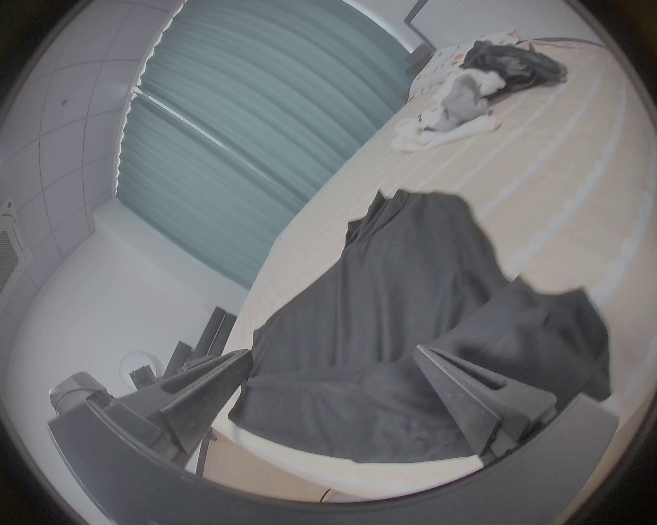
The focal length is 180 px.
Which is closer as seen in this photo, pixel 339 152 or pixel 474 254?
pixel 474 254

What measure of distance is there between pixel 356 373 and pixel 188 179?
2.289 meters

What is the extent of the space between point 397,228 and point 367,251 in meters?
0.065

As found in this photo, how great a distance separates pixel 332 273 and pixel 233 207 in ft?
6.118

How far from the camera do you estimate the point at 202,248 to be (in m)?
2.078

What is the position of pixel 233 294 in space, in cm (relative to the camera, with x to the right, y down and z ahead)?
(-137.0, 45.8, 237.5)

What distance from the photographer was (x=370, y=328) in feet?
0.726

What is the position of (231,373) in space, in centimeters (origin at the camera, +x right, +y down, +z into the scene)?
(-4.6, 5.3, 7.0)

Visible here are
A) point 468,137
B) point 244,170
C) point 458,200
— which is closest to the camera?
point 458,200

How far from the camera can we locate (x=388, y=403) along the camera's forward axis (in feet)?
0.472

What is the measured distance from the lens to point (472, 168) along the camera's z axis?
0.686 feet

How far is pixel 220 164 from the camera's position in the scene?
1454 mm

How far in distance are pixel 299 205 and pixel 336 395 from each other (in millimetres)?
1755

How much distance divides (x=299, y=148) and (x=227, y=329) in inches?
87.80

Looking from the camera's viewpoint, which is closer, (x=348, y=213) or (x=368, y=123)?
(x=348, y=213)

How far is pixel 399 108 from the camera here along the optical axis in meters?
1.137

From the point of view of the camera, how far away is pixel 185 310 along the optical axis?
1818mm

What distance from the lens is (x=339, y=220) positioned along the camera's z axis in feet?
1.770

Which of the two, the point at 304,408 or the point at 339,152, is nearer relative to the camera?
the point at 304,408

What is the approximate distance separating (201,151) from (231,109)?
1.728 feet

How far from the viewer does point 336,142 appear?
1.354m

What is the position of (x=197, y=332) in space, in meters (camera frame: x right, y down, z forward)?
(-1.625, 0.858, 1.809)

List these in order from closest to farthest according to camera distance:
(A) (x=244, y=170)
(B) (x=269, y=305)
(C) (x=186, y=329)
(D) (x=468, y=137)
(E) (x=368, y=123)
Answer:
(D) (x=468, y=137), (B) (x=269, y=305), (E) (x=368, y=123), (A) (x=244, y=170), (C) (x=186, y=329)
